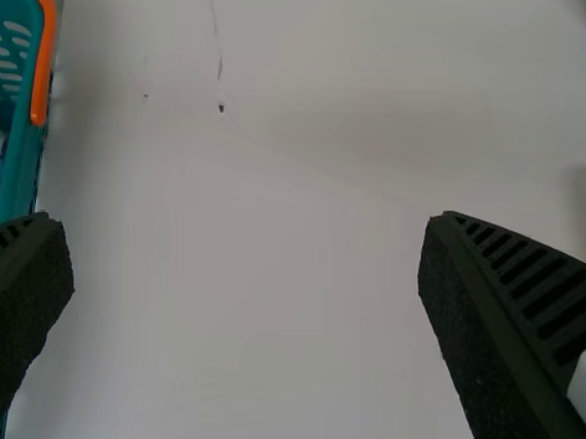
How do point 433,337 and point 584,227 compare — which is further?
point 584,227

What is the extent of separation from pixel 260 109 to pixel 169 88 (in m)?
0.073

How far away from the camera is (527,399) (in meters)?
0.070

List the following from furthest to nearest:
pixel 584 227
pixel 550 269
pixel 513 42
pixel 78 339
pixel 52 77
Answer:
1. pixel 513 42
2. pixel 584 227
3. pixel 52 77
4. pixel 78 339
5. pixel 550 269

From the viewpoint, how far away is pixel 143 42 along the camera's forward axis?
376 millimetres

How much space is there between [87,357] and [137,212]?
3.99 inches

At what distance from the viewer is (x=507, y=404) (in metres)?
0.076

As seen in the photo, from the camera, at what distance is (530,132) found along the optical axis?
0.415 m

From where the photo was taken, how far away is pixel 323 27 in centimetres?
40.7

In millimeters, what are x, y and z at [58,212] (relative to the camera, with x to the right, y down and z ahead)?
(-165, -5, 336)

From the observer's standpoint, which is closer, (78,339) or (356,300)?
(78,339)

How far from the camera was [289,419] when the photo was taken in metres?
0.330

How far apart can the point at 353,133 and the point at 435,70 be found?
0.100 m

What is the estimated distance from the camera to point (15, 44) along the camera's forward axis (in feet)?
1.255

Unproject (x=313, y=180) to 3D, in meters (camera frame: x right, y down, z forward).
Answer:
(0.016, -0.030, 0.372)

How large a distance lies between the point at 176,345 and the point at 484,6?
39.8 centimetres

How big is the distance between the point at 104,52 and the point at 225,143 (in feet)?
0.399

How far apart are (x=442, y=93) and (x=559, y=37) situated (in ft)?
0.460

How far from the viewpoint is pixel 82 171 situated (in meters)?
0.345

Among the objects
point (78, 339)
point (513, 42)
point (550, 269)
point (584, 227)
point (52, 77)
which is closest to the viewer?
point (550, 269)

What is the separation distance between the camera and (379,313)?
35.7cm

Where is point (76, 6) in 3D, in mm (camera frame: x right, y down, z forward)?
(-176, -173, 375)

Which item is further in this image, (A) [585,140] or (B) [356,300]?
(A) [585,140]
